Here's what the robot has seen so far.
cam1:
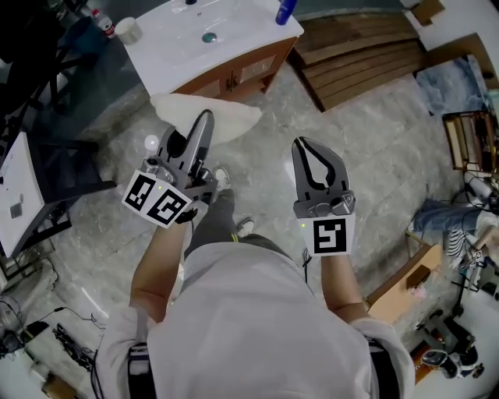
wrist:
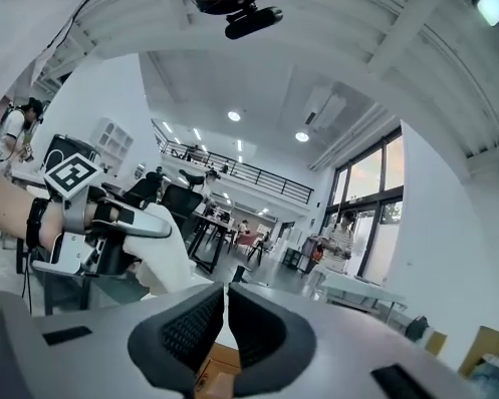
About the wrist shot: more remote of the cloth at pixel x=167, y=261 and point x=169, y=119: point x=169, y=119
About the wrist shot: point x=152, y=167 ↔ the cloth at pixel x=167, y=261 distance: 449 cm
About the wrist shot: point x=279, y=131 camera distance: 467 cm
